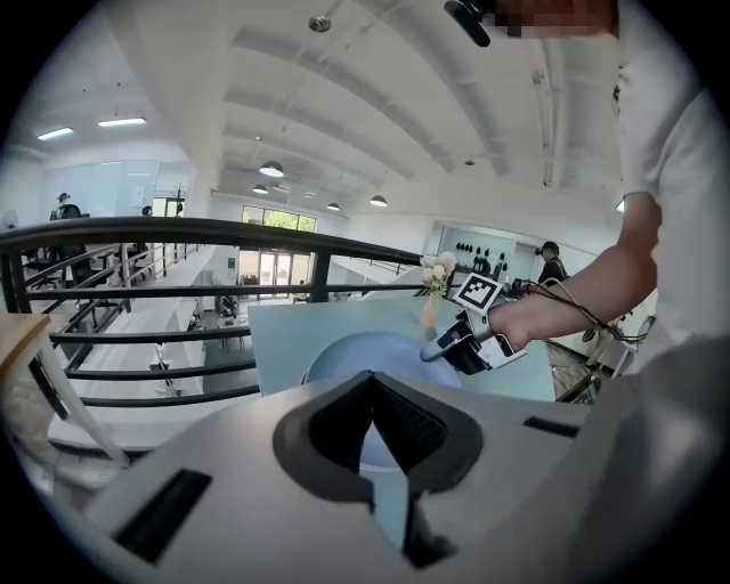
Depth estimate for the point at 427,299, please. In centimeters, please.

About 108 centimetres

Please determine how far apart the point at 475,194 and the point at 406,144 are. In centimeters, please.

About 220 centimetres

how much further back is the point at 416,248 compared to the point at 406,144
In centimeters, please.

About 165 centimetres

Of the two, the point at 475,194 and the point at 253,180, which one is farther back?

The point at 253,180

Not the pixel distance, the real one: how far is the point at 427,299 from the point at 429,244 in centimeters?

About 452 centimetres

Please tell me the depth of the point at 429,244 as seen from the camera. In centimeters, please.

About 511 centimetres

